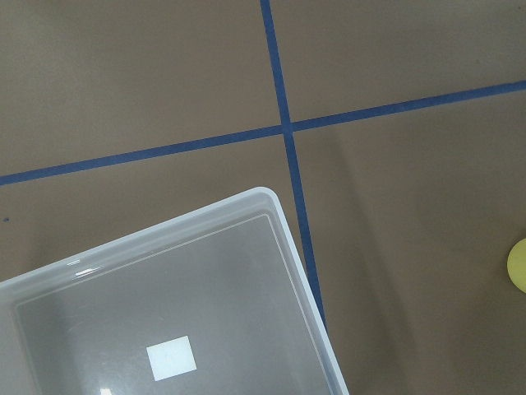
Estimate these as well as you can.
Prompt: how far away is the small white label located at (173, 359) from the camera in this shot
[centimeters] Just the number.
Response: 38.3

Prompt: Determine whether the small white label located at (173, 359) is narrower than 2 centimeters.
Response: nope

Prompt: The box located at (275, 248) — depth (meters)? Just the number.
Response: 0.388

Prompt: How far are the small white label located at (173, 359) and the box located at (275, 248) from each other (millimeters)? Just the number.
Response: 151

